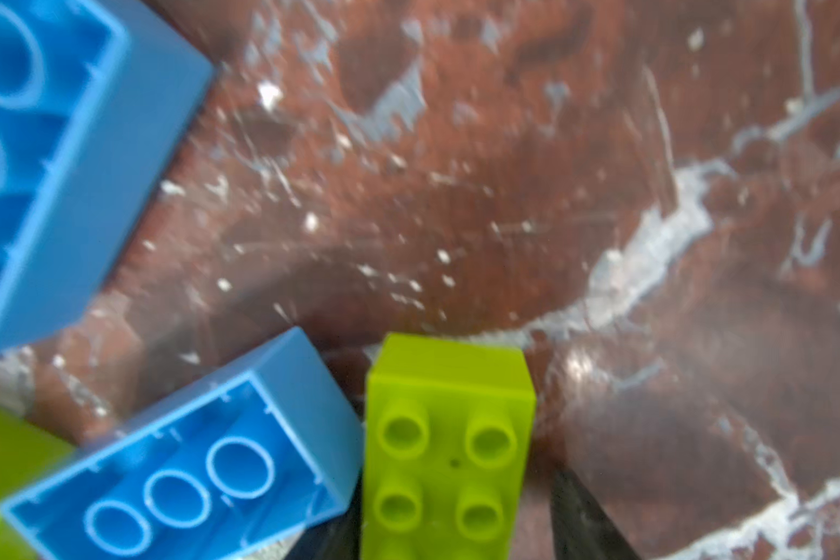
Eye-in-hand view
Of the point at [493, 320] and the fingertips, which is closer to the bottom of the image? the fingertips
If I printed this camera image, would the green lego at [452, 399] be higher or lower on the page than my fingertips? higher
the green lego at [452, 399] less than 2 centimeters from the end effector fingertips no
